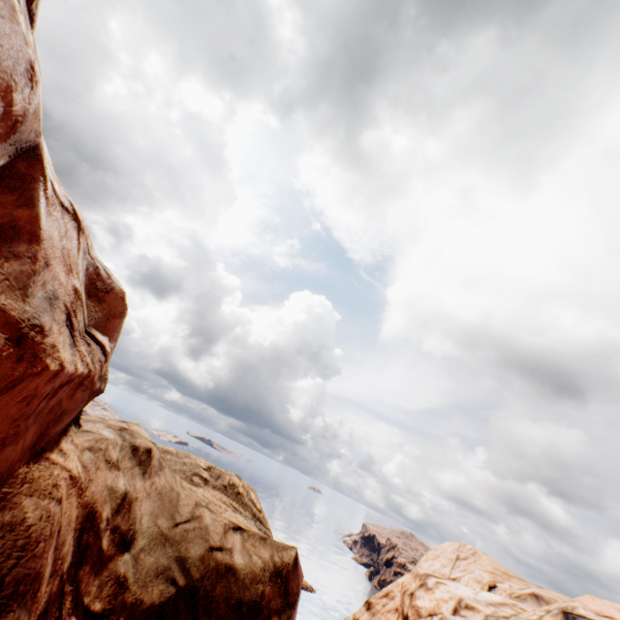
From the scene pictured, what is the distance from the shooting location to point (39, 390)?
4094mm

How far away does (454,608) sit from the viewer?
2305 centimetres

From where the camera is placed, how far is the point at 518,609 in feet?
70.5

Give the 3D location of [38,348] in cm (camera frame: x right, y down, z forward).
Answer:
(-345, 49, 394)

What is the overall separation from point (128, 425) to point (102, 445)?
322cm

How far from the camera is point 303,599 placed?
75375mm

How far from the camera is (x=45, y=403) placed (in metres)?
4.47

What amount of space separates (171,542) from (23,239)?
22.2 feet

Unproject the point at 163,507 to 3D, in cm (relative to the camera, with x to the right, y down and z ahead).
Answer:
(-366, 491, 773)

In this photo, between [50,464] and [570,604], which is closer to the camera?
[50,464]

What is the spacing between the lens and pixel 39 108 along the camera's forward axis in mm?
3559

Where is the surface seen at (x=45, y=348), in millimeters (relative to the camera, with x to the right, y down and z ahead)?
(-3516, 508, 4113)

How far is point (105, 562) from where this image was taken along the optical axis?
18.2 feet

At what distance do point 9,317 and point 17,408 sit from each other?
1.18 metres

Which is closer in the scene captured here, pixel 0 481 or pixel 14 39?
pixel 14 39

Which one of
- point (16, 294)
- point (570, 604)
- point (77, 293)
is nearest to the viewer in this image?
point (16, 294)

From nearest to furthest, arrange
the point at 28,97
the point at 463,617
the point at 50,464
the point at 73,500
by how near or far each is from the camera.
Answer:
the point at 28,97 → the point at 50,464 → the point at 73,500 → the point at 463,617

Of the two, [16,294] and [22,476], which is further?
[22,476]

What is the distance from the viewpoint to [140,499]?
7496 mm

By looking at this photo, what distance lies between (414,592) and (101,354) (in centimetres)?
3429

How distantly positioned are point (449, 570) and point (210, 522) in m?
66.8

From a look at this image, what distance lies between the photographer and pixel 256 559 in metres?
7.41

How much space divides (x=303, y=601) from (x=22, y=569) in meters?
97.6
